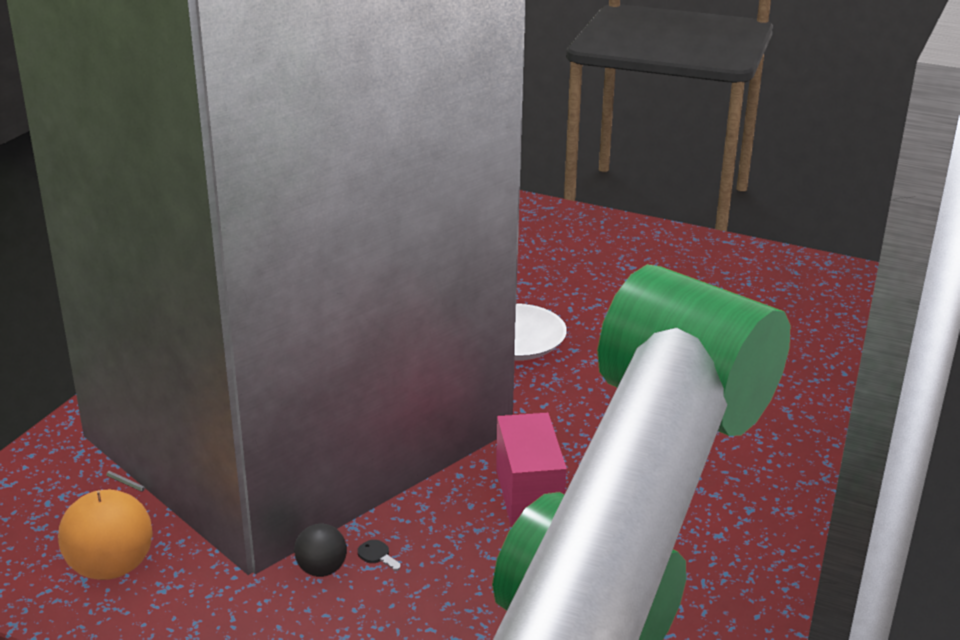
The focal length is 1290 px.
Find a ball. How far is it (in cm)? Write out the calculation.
Pixel: (320, 550)
Edge pixels: (294, 550), (346, 550)
Span in the image = 346 - 294 = 52 px
Actual span ≈ 4.3 cm
Depth = focal length · actual span / span in the image = 1290 · 4.3 / 52 = 106.7 cm
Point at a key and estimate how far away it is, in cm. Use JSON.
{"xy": [376, 554], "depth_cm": 111.0}
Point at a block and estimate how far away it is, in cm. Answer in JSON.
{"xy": [528, 461], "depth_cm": 113.2}
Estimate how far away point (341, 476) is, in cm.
112.2
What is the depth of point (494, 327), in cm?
119.5
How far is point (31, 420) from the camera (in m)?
2.490
